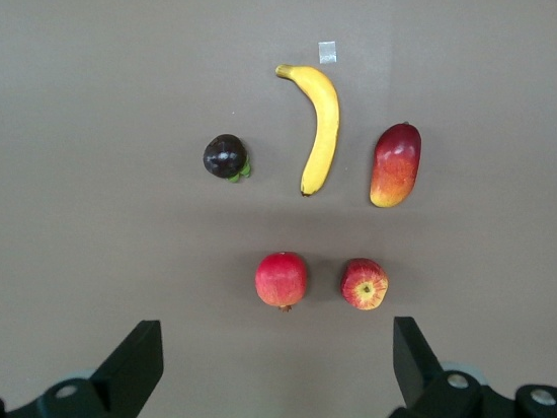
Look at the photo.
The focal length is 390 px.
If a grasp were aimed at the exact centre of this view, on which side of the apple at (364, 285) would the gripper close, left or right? left
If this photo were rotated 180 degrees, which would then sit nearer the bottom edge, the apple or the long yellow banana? the long yellow banana
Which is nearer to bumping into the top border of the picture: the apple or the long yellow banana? the long yellow banana
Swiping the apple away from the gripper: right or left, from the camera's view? right
